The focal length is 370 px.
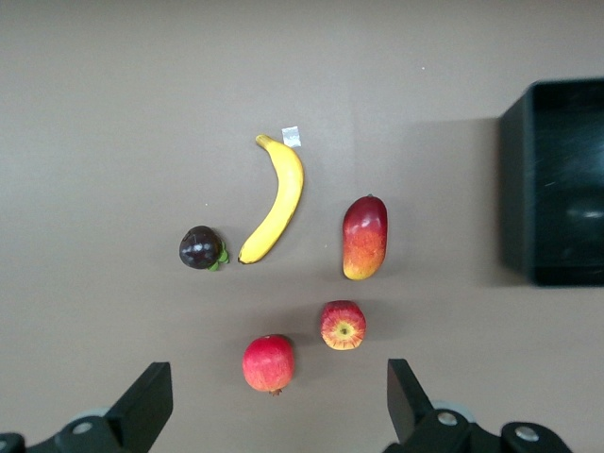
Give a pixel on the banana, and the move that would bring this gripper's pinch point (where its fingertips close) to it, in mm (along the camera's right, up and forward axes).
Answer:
[276, 203], offset (-31, 101, 364)

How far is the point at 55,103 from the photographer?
1.779 ft

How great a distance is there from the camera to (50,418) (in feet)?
1.965

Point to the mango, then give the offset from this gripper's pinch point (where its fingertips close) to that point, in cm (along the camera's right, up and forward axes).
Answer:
(364, 237), offset (9.2, 5.3, 33.4)

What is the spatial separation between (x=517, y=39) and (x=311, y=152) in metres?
0.333

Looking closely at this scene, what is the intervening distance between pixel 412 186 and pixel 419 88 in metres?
0.141

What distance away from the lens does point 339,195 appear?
21.56 inches

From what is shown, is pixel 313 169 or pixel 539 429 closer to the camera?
pixel 539 429

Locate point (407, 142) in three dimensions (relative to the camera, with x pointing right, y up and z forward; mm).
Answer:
(150, 129, 536)

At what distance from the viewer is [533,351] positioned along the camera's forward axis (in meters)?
0.565

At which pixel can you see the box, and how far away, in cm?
(558, 179), 53.3 cm

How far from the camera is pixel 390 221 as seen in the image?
0.549 metres

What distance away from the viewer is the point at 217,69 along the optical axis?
0.531m

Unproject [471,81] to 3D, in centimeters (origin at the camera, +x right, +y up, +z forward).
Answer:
(24.0, 21.5, 52.4)

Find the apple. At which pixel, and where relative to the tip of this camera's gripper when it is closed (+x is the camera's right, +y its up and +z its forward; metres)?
[343, 326], offset (0.063, -0.070, 0.344)

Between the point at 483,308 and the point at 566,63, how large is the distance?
1.224 ft

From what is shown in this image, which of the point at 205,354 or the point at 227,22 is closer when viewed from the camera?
the point at 227,22

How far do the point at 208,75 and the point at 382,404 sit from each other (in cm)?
57.2

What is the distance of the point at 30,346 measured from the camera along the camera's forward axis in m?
0.586

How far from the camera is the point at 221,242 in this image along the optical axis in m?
0.533
